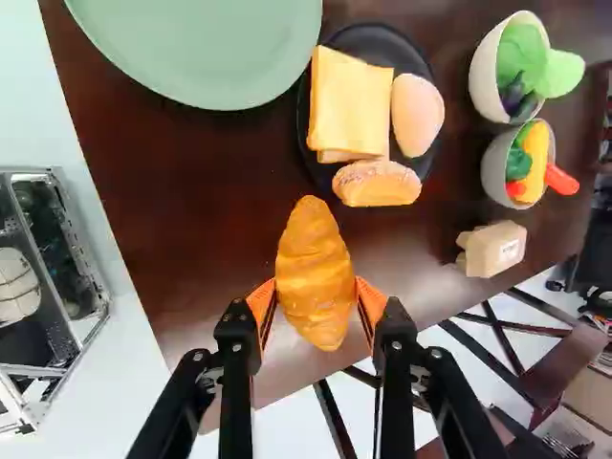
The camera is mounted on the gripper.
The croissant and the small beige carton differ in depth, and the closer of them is the croissant.
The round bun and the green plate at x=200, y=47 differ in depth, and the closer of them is the green plate.
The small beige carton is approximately fourteen centimetres in width.
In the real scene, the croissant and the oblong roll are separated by nineteen centimetres, point to point.
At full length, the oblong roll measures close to thirteen centimetres.
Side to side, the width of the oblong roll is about six centimetres.
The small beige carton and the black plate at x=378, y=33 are forty-two centimetres apart.
